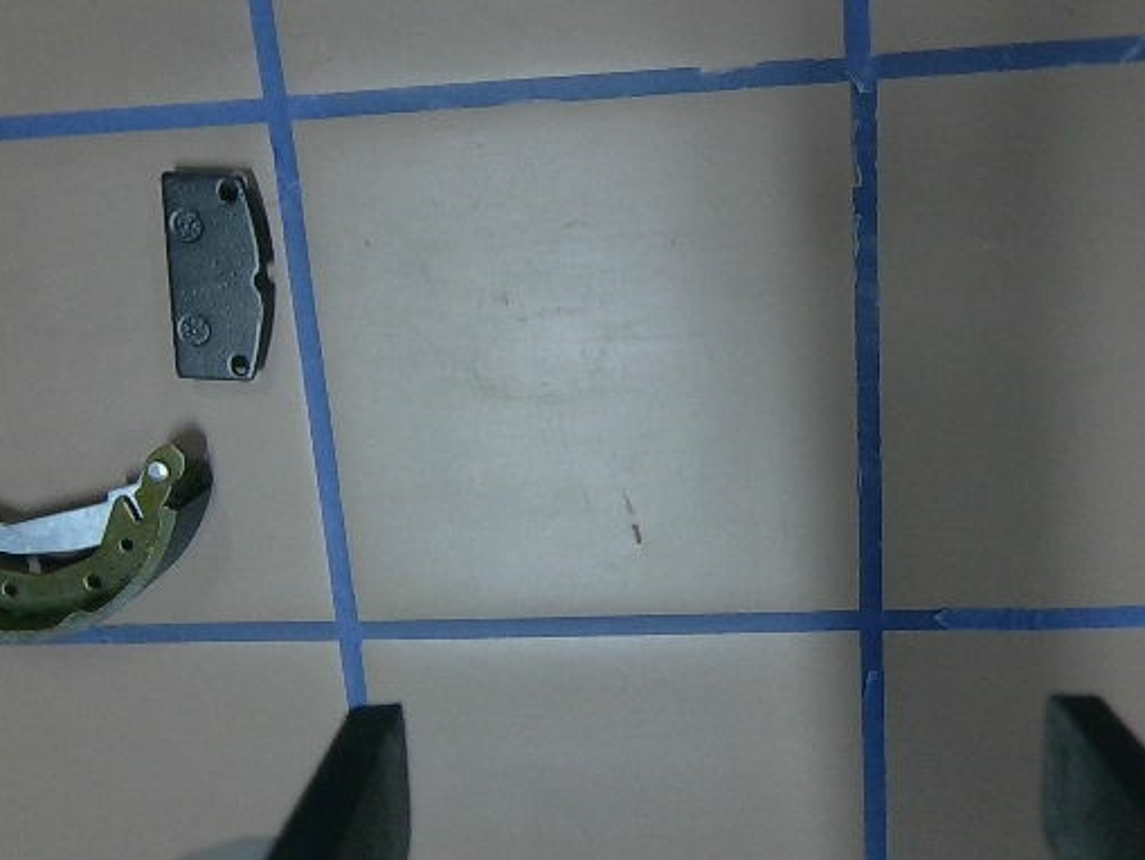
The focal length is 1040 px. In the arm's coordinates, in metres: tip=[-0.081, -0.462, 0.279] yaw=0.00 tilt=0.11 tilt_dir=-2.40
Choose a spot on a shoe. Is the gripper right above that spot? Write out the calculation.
Shoe: pixel (88, 584)
Where the gripper would land: (727, 354)
Gap right in the picture ≈ -0.290 m
Gap up in the picture ≈ -0.103 m
Picture right, in the arm's axes = (cos(yaw), sin(yaw)) = (cos(0.00), sin(0.00)) = (1.000, 0.000)
Picture up, in the arm's axes = (-sin(yaw), cos(yaw)) = (0.000, 1.000)
Move = gap right × picture right + gap up × picture up = -0.290 × (1.000, 0.000) + (-0.103) × (0.000, 1.000) = (-0.290, -0.103) m
New position = tip + move = (-0.081, -0.462) + (-0.290, -0.103) = (-0.371, -0.565) m
Length of the move = √((-0.290)² + (-0.103)²) = 0.308 m
Lined up (within 0.02 m)? 0.308 ≥ 0.02, so no
